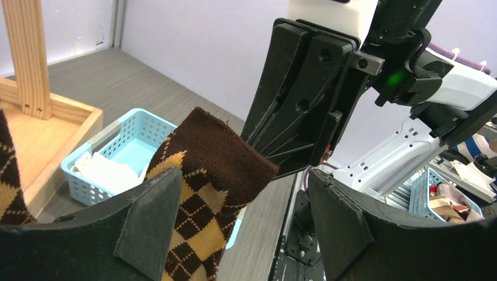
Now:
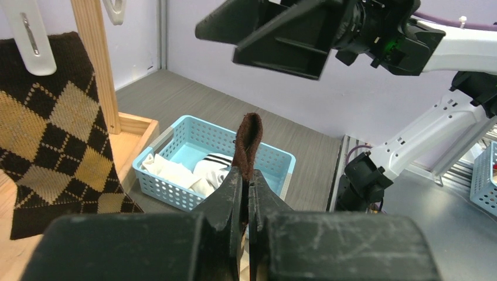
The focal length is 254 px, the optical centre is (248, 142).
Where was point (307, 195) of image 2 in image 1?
[264, 210]
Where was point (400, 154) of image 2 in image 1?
[363, 180]
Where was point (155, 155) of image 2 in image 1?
[93, 154]
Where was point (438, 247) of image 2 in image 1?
hidden
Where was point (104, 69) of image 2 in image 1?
[33, 37]
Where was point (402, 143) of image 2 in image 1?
[365, 168]
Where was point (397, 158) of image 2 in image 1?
[359, 184]
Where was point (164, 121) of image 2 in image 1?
[110, 110]
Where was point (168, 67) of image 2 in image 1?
[122, 47]
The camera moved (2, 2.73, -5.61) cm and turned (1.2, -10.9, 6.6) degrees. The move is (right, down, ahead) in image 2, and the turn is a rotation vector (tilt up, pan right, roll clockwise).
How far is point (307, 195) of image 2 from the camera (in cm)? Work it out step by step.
In image 1: (264, 210)
Lens distortion: small
Without the rotation = (264, 210) rotated by (-1.2, 10.9, -6.6) degrees = (322, 213)
Shift in y = 213 - 195 = 18 px
Pixels from centre = 213 - 142 = 71 px
Depth = (focal length · move down - pixels from centre · move ahead) / shift = (254 · 2.73 - 71 · (-5.61)) / 18 = (693.42 - (-398.31)) / 18 = 1091.73 / 18 = 60.7 cm
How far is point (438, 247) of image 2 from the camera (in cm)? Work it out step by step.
In image 1: hidden, so can't triangulate
Estimated depth ≈ 57.5 cm
